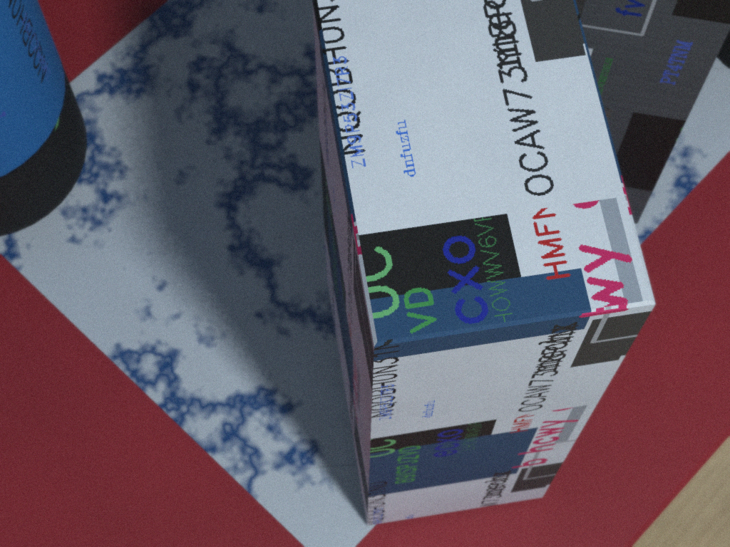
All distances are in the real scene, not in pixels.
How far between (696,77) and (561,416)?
0.116 metres

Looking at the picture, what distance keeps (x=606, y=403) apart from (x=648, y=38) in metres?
0.144

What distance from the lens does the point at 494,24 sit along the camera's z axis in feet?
1.019

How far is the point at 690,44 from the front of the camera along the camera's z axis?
1.262 feet

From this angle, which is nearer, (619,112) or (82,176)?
(619,112)

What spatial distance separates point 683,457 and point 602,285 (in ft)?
0.655

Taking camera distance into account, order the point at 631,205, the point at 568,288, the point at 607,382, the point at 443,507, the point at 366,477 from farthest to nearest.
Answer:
the point at 631,205
the point at 443,507
the point at 366,477
the point at 607,382
the point at 568,288

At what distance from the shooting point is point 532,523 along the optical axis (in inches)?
17.95

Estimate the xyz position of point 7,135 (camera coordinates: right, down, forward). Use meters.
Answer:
(-0.119, -0.046, 0.440)

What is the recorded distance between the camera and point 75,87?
1.702 ft

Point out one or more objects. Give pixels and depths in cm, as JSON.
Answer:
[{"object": "box", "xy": [470, 244], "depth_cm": 28.9}]

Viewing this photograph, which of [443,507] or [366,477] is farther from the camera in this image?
[443,507]

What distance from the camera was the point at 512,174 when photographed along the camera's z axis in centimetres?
29.6

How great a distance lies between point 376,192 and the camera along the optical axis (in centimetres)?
29.4

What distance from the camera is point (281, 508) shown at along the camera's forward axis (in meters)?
0.456

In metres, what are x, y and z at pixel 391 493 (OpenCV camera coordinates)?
(0.008, 0.069, 0.414)

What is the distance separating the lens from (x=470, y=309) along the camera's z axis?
0.929 ft

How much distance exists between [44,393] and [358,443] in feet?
0.405
